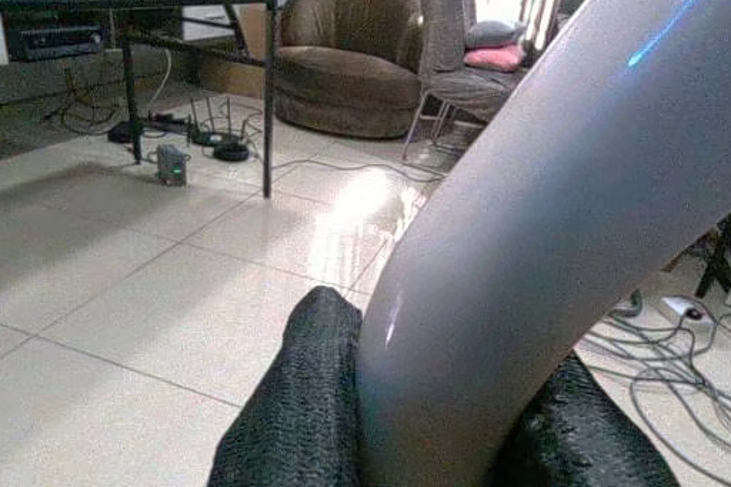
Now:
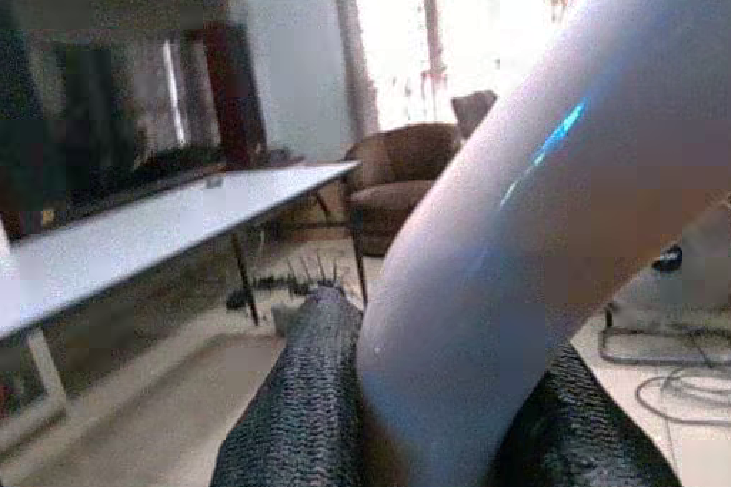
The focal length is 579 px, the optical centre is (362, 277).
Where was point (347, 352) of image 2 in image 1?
on the gripper
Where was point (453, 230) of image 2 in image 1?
moved
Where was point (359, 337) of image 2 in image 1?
on the gripper
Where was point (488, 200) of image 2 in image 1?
moved
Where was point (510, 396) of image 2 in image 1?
on the gripper
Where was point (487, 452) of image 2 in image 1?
on the gripper
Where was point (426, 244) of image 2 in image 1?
moved
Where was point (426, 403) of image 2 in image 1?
moved
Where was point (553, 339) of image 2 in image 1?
on the gripper
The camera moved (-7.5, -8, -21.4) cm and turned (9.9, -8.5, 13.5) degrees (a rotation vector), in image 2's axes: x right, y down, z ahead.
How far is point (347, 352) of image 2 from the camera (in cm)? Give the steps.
In image 1: it moves with the camera, so can't triangulate
Depth: about 7.9 cm
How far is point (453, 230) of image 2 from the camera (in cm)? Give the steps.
In image 1: it moved, so can't triangulate
Depth: about 6.3 cm
